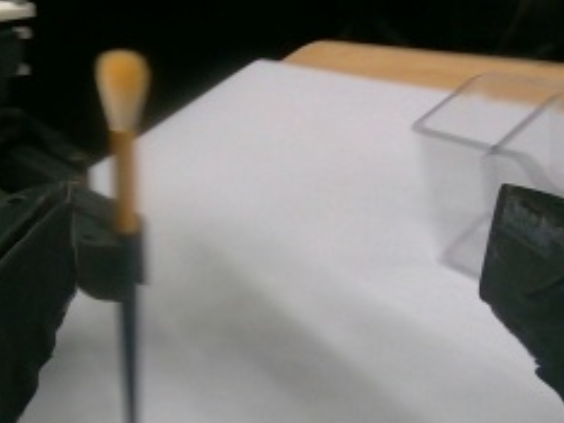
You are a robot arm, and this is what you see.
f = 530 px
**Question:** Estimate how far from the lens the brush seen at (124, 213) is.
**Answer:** 15.5 centimetres, roughly.

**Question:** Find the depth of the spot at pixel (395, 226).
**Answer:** Looks like 38.0 centimetres.

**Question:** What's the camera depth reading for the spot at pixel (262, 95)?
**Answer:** I'd estimate 60.7 centimetres.

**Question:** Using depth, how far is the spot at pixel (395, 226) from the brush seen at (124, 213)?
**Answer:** It comes to 25.8 centimetres.

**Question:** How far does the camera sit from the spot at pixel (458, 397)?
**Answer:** Maybe 27.4 centimetres.

